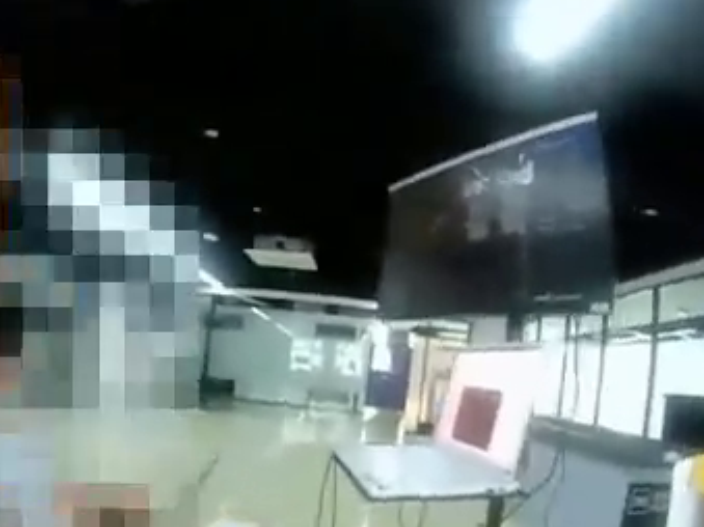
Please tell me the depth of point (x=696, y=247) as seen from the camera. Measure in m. 3.000 meters.
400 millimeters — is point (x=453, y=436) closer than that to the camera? Nope.
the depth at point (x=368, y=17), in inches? 77.2 inches.
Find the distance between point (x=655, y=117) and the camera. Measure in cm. 204.8 centimeters.
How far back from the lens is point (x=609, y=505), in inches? 66.7 inches.
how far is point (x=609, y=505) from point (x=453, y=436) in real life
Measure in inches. 63.6 inches.
